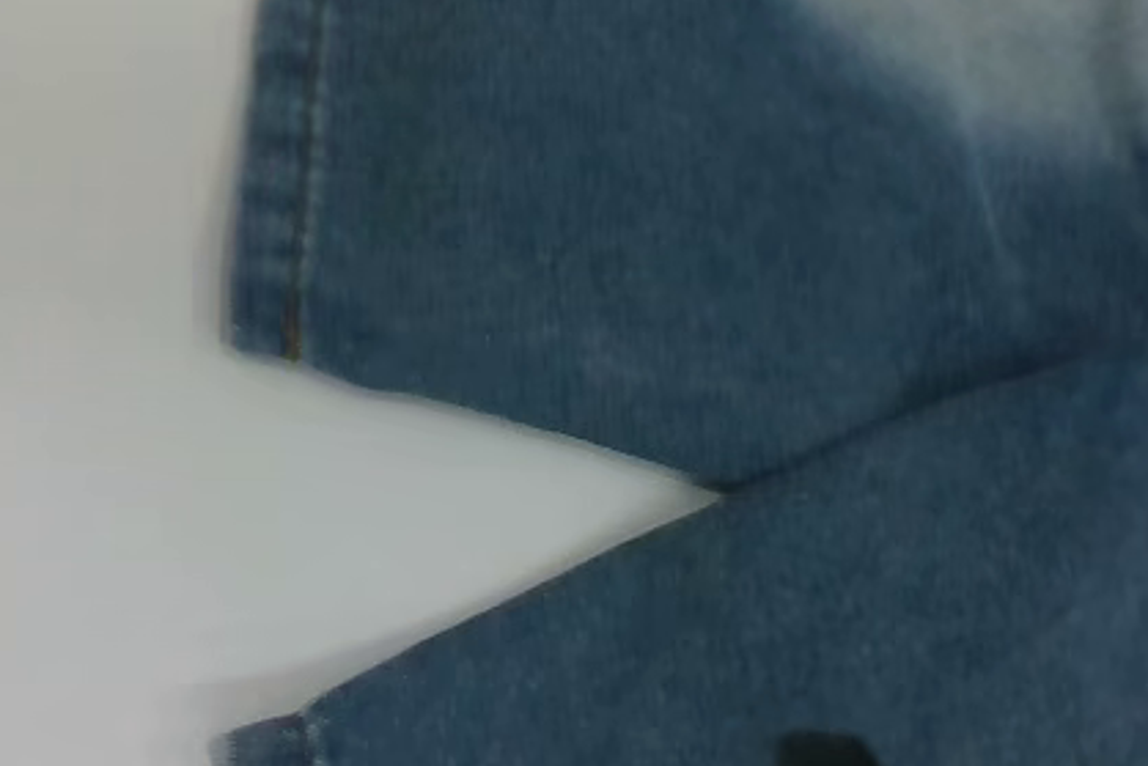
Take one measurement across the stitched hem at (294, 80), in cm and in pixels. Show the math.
Actual size ≈ 1.5 cm
Opposite edges: (255, 77), (323, 83)
Apparent size = sqrt((323 - 255)^2 + (83 - 77)^2) = 68 px
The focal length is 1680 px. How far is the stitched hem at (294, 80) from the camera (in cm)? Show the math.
Depth = focal length * actual size / apparent size = 1680 * 1.5 / 68 = 37.1 cm
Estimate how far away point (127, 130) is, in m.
0.362
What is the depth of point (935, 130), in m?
0.413
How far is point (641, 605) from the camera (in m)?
0.367
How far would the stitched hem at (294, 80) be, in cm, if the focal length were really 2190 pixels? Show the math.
Depth = focal length * actual size / apparent size = 2190 * 1.5 / 68 = 48.3 cm
